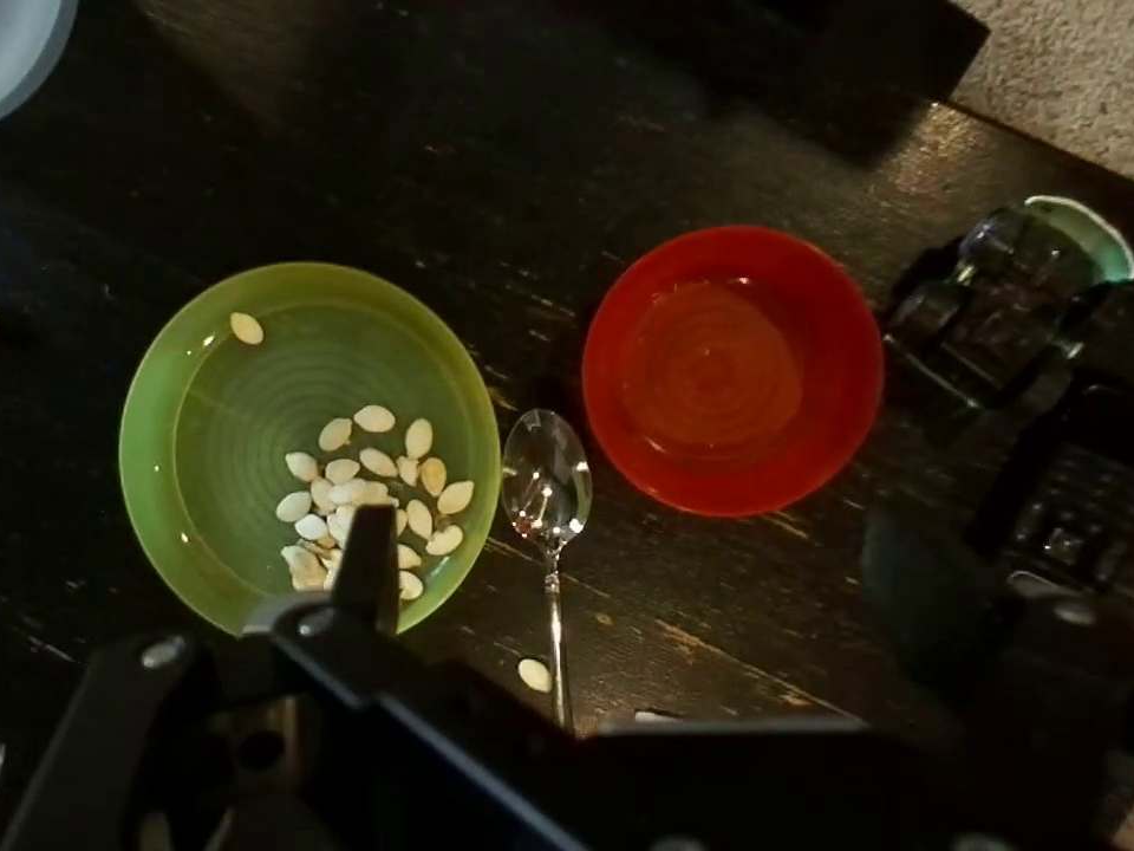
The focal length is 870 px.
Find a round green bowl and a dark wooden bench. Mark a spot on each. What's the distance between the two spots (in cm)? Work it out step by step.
Round green bowl: pixel (241, 390), depth ≈ 42.7 cm
Dark wooden bench: pixel (65, 212), depth ≈ 43.9 cm
Offset across the image ≈ 13.0 cm
Depth offset = 43.9 − 42.7 = 1.2 cm
Total distance = √(offset across the image² + depth offset²) = √(13.0² + 1.2²) = 13.1 cm
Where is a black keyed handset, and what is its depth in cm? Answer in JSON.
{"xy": [1080, 497], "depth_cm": 36.4}
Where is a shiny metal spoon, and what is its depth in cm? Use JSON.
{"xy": [546, 472], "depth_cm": 39.0}
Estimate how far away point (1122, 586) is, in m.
0.380
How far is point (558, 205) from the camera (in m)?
0.404
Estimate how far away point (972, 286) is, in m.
0.344
